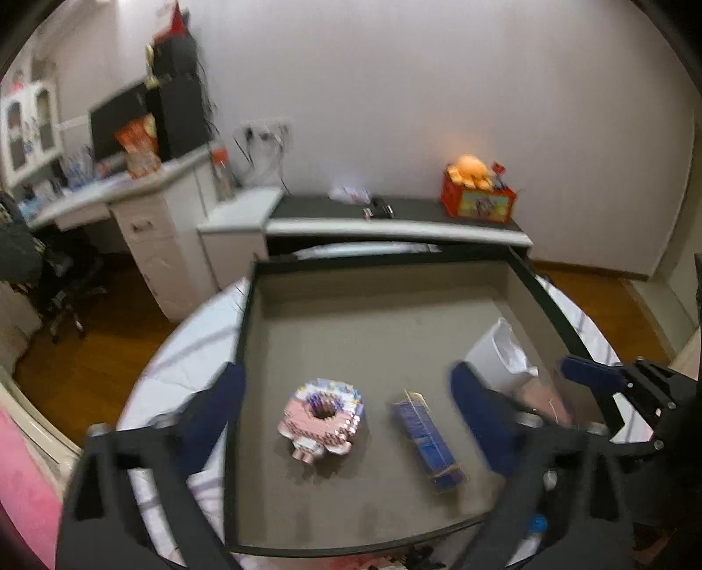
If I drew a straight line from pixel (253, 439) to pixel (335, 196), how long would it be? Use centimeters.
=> Close to 119.6 cm.
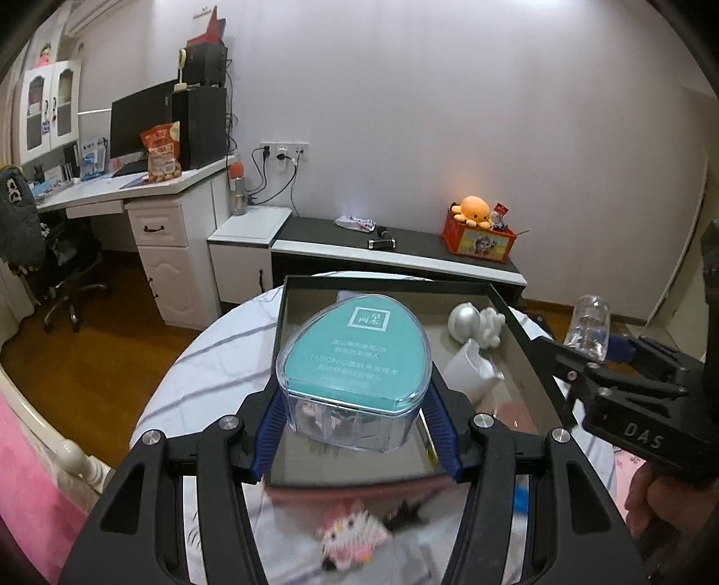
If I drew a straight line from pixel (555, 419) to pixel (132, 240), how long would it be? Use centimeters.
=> Close to 227.3 cm.
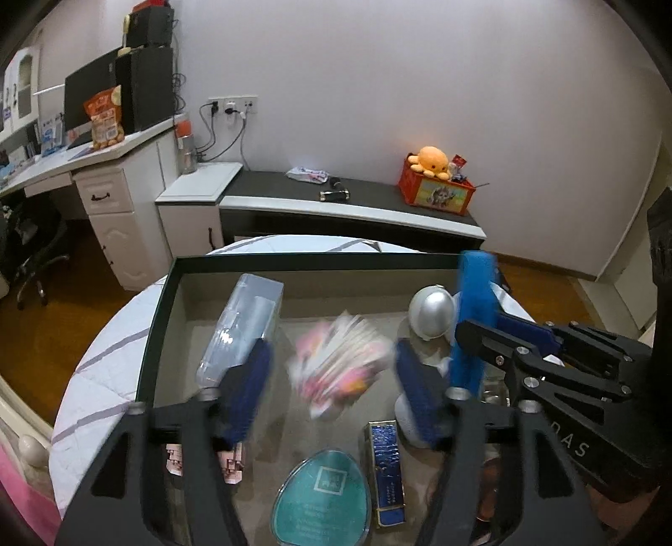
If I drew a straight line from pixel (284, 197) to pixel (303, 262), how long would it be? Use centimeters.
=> Close to 85.9 cm.
